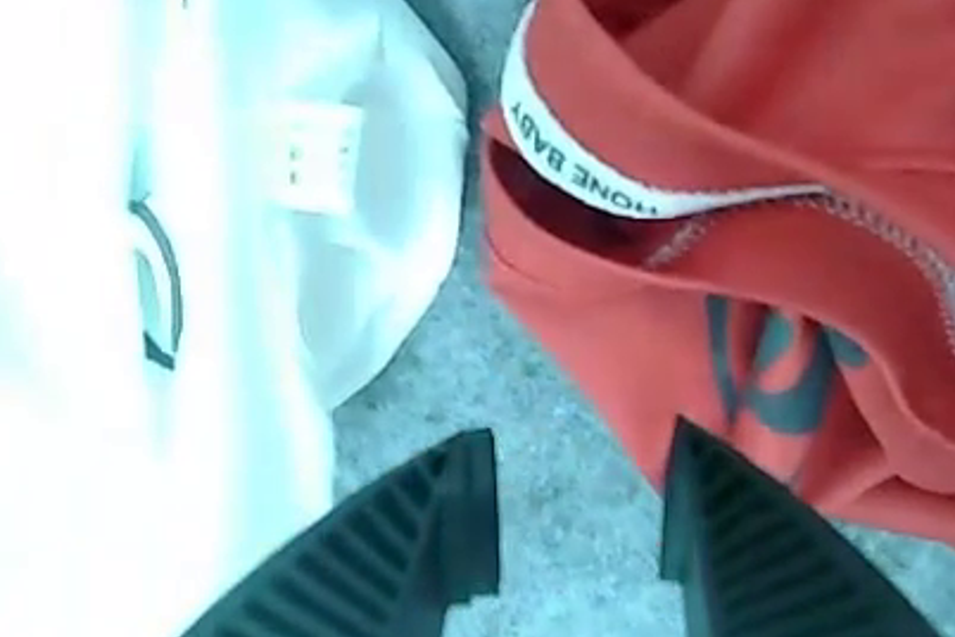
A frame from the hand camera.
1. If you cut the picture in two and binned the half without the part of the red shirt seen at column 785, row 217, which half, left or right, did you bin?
left
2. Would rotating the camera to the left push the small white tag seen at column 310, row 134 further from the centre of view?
no
